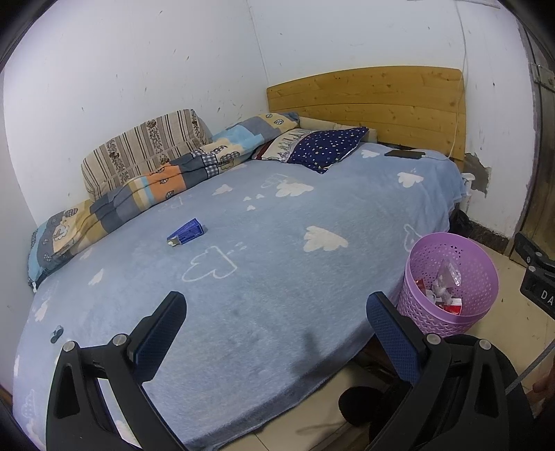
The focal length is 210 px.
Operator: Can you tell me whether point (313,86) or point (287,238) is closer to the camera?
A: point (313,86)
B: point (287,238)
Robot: B: point (287,238)
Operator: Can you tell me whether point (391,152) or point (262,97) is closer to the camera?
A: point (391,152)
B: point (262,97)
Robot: A: point (391,152)
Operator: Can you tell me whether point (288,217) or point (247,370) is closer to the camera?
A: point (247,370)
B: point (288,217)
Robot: A: point (247,370)
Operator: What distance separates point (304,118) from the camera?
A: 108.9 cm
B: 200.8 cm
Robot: A: 108.9 cm
